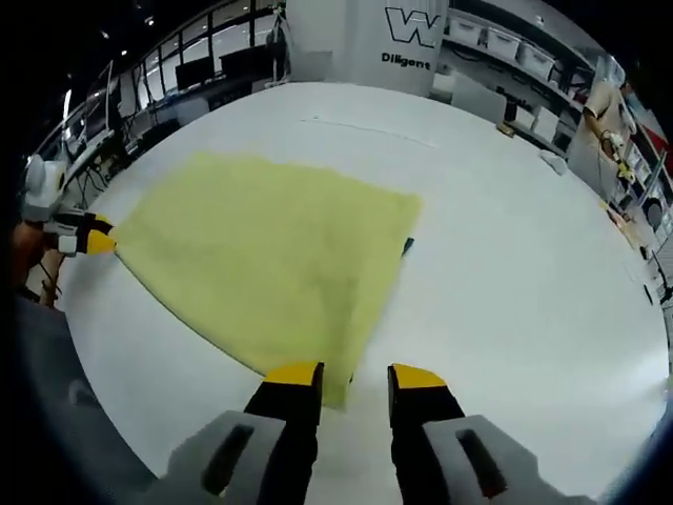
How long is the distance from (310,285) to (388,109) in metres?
0.549

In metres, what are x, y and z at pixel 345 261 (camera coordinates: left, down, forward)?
(0.003, -0.002, 0.179)

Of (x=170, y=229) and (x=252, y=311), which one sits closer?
(x=252, y=311)

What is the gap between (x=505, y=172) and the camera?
13.35 inches

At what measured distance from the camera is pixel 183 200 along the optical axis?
0.224 meters

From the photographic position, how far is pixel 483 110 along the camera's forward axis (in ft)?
3.764

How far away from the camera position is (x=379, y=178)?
26.3cm

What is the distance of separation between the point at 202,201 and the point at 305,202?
0.136 m

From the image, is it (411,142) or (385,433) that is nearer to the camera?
(385,433)

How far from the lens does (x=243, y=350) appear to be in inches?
5.25

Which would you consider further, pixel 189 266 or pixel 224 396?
pixel 189 266

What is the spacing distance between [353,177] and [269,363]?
0.223 meters

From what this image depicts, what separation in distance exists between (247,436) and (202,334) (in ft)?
0.382

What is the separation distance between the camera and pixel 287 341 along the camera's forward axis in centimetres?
14.0

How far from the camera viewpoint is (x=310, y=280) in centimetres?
17.0

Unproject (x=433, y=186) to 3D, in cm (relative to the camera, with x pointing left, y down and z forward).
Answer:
(-11.1, -10.1, 26.3)

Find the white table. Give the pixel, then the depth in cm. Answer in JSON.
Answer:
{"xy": [526, 274], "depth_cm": 19.0}

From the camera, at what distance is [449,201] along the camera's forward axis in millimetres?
247

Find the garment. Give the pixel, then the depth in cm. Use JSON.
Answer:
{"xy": [268, 257], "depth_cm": 17.9}
